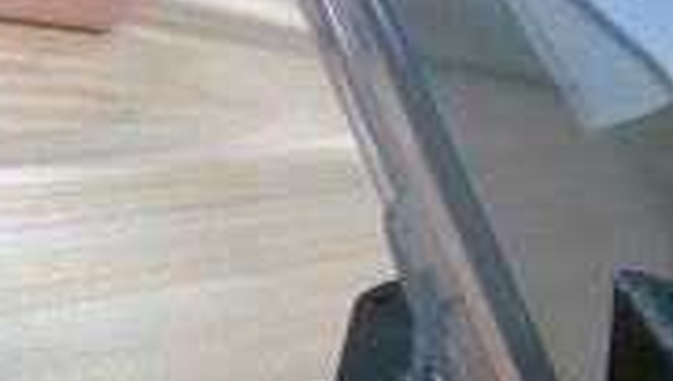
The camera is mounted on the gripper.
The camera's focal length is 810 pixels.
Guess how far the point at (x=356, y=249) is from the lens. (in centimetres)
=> Roughly 20.8 cm.
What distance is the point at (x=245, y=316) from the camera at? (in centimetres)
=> I'd estimate 17.3 cm.
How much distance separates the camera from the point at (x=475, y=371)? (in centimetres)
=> 8.8 cm from the camera.
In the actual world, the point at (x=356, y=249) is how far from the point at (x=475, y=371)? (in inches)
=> Looks like 4.8 in.
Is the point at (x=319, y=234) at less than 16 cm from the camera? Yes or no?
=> no
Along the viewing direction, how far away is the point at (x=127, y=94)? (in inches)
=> Maybe 7.9 in.
